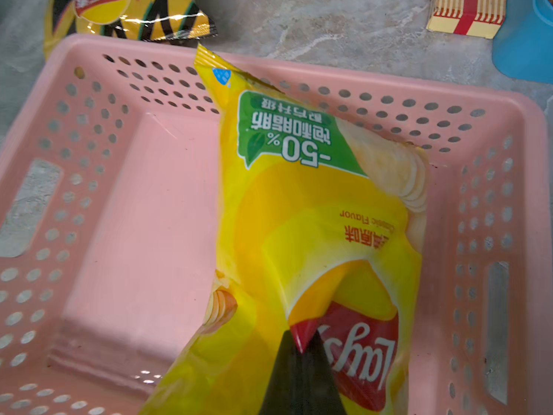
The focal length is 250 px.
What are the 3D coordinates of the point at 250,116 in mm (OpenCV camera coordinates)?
(-11, -40, 117)

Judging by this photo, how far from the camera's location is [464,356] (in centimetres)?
15.8

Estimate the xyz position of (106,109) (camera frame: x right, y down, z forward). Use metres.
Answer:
(-0.149, -0.082, 0.234)

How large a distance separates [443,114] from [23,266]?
31.2cm

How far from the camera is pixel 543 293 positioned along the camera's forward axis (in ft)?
0.379

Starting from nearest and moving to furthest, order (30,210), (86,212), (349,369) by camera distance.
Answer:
(349,369) → (86,212) → (30,210)

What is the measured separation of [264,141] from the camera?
11.0 centimetres

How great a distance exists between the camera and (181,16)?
23.2 centimetres

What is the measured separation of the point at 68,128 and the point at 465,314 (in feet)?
1.058

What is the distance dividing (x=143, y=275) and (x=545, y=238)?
0.279 meters

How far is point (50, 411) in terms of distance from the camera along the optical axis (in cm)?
18.5

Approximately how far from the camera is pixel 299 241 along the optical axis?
9.1 cm

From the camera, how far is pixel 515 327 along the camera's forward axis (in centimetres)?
12.3

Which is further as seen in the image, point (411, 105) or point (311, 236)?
point (411, 105)

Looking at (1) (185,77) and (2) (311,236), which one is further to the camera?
(1) (185,77)

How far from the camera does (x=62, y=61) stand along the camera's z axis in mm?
197

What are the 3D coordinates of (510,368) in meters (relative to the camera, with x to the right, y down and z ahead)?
(0.124, 0.079, 0.123)

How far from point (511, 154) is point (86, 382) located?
0.335 meters

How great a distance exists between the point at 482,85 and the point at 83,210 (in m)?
0.381

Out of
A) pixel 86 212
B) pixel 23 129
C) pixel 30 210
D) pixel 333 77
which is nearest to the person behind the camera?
pixel 333 77

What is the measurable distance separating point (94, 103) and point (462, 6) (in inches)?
13.67

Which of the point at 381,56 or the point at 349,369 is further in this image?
the point at 381,56

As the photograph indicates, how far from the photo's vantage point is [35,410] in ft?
0.602
